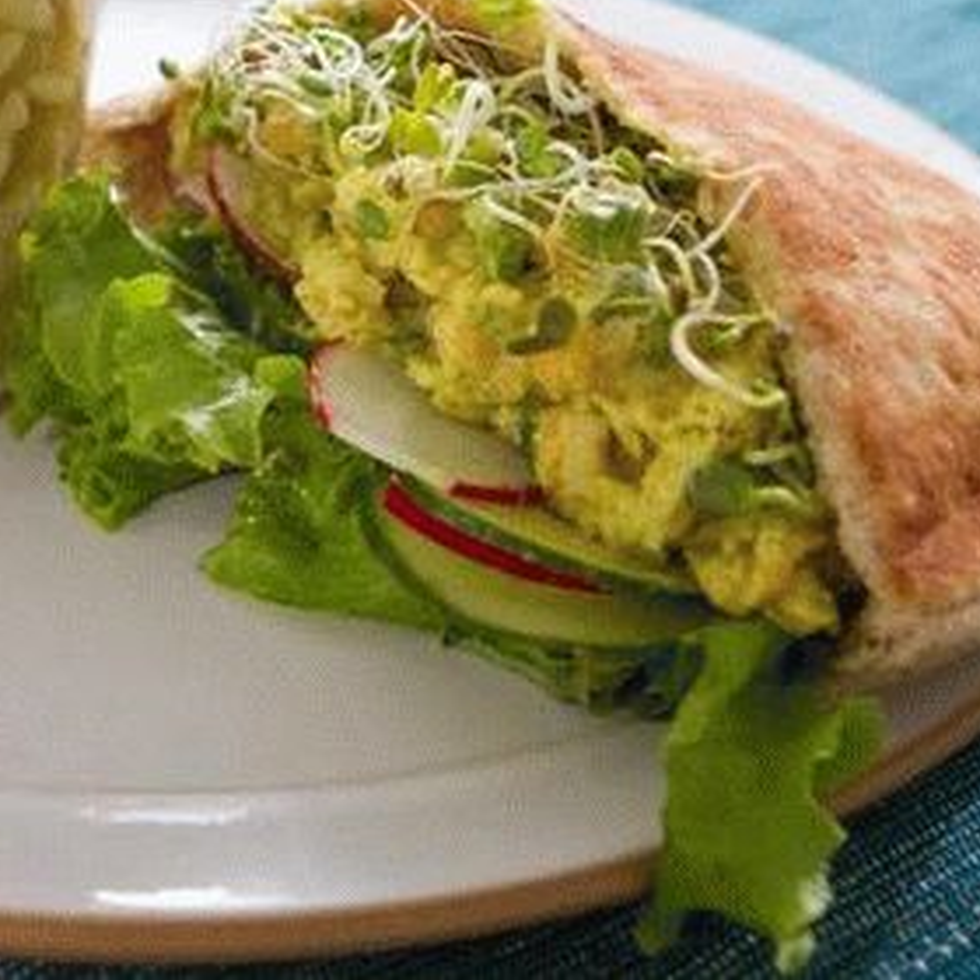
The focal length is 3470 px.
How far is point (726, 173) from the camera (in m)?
0.409
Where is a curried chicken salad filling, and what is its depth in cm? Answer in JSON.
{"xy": [526, 274], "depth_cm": 40.7}
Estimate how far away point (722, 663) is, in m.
0.382
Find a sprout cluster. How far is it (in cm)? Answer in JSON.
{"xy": [495, 162], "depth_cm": 41.8}
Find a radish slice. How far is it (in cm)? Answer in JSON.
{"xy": [414, 428], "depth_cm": 41.3}
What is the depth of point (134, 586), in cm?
41.9
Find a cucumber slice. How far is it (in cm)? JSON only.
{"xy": [530, 600], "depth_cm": 40.0}
